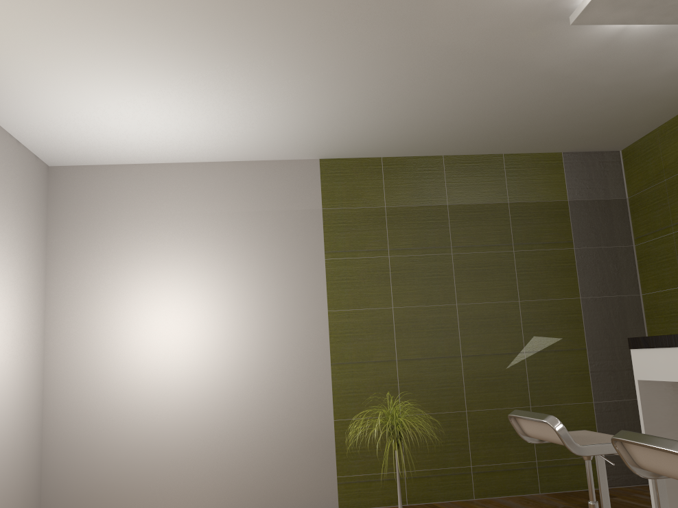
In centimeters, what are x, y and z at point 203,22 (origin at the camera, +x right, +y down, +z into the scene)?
(-65, -112, 294)

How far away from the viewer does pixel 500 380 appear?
4.81 meters

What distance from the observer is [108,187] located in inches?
190

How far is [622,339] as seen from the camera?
16.3 feet

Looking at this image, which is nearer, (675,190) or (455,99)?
(455,99)

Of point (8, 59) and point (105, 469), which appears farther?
point (105, 469)

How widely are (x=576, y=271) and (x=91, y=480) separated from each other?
13.4 ft

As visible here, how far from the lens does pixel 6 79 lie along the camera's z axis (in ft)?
11.1

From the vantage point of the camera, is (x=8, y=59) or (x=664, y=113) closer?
(x=8, y=59)

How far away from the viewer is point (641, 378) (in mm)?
2779

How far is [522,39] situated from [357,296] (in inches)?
91.2

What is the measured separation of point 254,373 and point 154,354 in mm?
772

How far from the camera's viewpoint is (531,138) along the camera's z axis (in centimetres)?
481

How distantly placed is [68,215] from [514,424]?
3715mm

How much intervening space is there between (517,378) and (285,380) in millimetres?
1835

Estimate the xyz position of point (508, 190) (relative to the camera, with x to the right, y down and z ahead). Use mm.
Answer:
(1419, -530, 5100)

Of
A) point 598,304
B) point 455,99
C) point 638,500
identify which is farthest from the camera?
point 598,304

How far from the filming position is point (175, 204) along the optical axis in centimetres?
484

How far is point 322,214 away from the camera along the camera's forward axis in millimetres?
4929

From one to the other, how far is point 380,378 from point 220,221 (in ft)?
5.81

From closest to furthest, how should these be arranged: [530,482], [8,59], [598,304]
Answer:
[8,59], [530,482], [598,304]

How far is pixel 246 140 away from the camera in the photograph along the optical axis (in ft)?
14.8

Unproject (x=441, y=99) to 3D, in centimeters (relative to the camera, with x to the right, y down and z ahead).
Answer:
(67, -101, 399)
